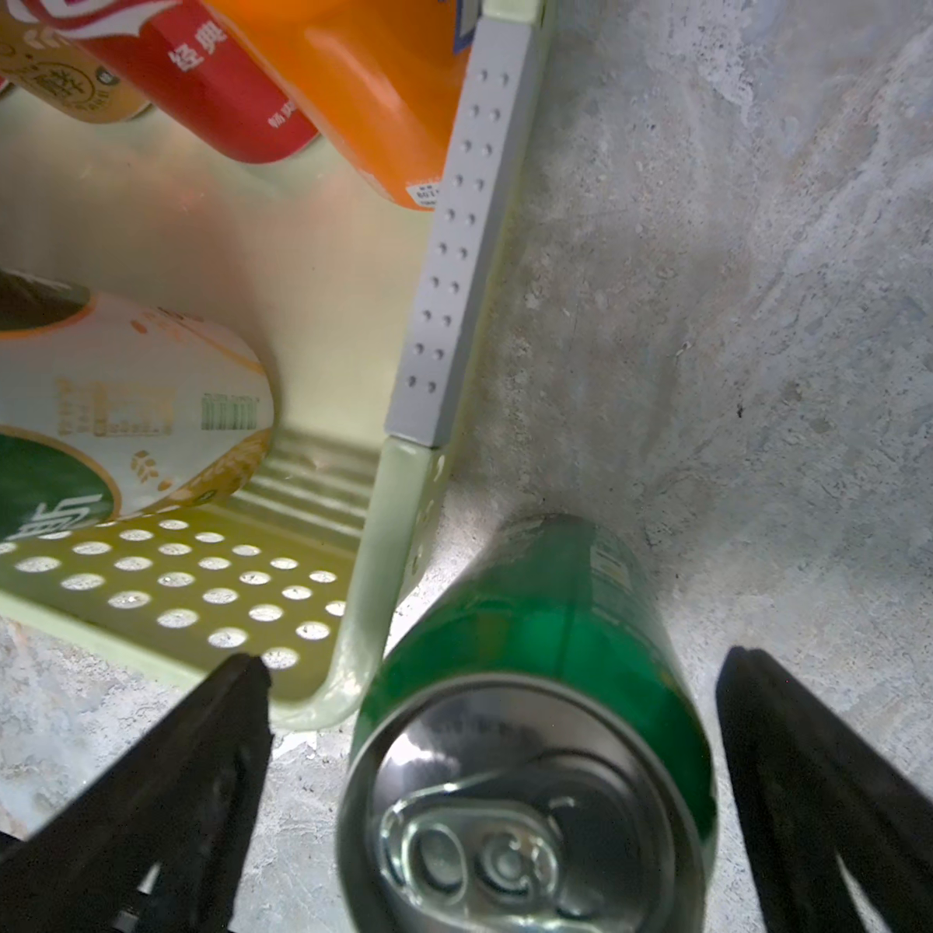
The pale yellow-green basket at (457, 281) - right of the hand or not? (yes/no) no
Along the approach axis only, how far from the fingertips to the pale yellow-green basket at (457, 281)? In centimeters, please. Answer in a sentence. Projected onto the approach axis, the distance from the fingertips to the pale yellow-green basket at (457, 281) comes to 5.6 centimeters.
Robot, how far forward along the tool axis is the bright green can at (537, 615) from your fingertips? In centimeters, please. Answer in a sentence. Along the tool axis, the bright green can at (537, 615) sits beyond the tool tip by 0.5 centimeters.
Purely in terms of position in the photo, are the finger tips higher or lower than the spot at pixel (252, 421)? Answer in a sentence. The finger tips are lower in the photo.
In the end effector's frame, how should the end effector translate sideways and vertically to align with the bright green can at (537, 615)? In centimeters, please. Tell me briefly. It's 0.4 centimeters right and 2.8 centimeters up.
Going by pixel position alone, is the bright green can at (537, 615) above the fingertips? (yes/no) Yes.
